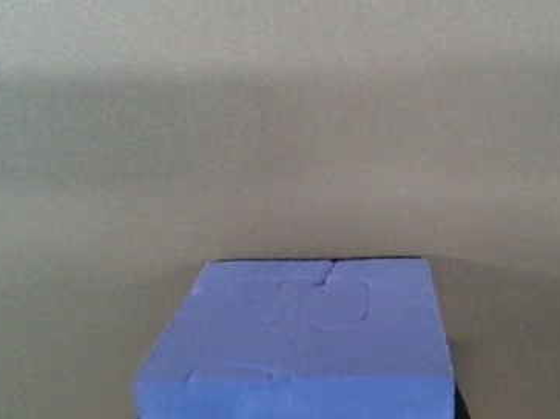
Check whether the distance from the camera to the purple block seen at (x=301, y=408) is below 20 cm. Yes.
